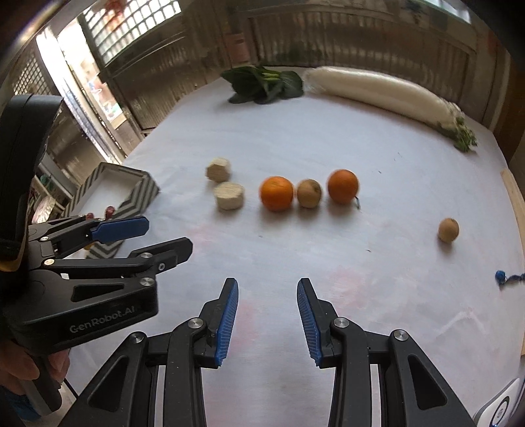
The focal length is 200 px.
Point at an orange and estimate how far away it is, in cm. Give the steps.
Position in the image: (276, 191)
Endpoints: (276, 176), (276, 211)
Apparent span = 211 − 176 = 35 px
True span ≈ 3.3 cm
Depth = focal length × true span ÷ apparent span = 200 × 3.3 ÷ 35 = 18.9 cm
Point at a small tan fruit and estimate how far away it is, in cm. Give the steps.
Position in the image: (308, 189)
Endpoints: (309, 179), (309, 208)
Apparent span = 208 − 179 = 29 px
True span ≈ 2.7 cm
Depth = focal length × true span ÷ apparent span = 200 × 2.7 ÷ 29 = 18.6 cm
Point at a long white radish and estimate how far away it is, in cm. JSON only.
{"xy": [402, 97], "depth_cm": 21.9}
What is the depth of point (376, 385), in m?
0.10
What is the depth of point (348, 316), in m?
0.14
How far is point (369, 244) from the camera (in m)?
0.16
